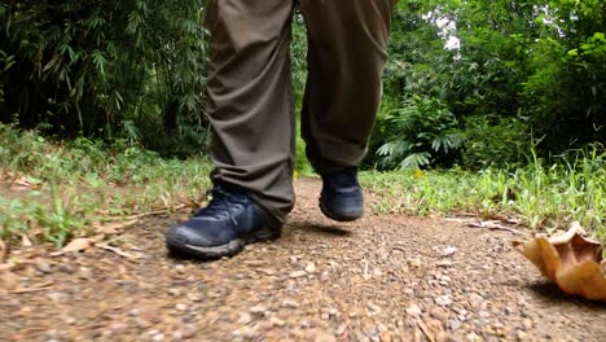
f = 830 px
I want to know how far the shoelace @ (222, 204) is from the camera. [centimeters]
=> 167.3 cm
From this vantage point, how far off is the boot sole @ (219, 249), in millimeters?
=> 1595 mm
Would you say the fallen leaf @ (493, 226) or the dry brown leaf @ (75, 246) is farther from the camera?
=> The fallen leaf
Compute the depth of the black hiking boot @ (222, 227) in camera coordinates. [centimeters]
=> 162.2 cm
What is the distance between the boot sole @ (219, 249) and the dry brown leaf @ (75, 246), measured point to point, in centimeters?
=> 27.0 cm
